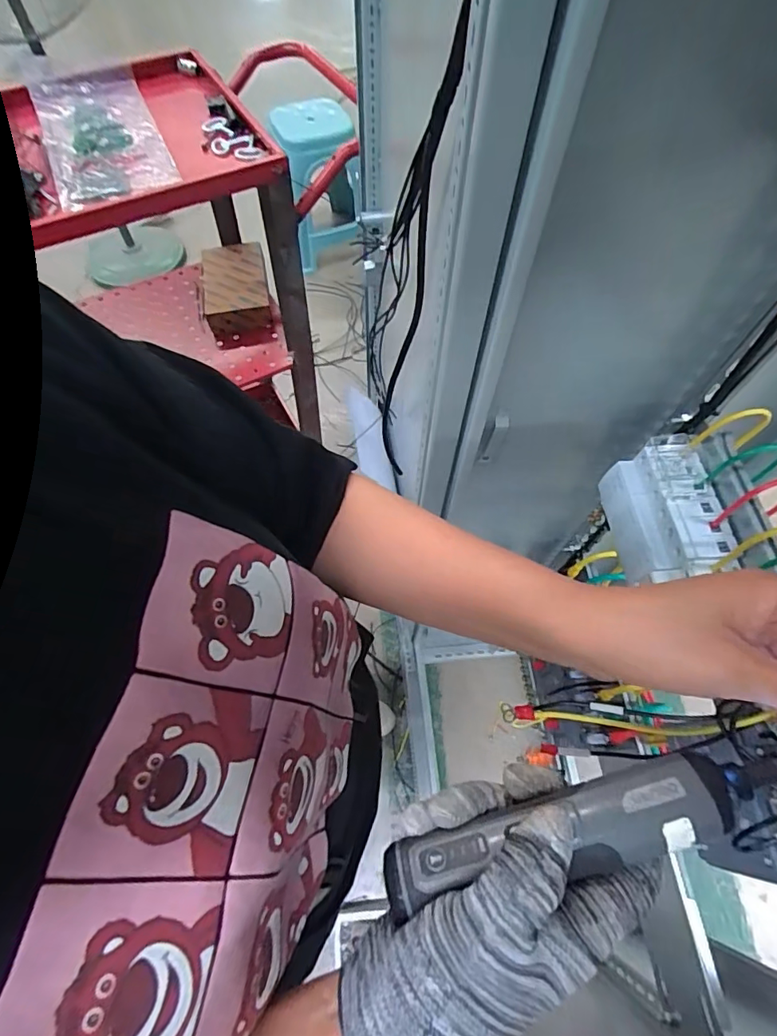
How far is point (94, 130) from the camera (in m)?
0.734
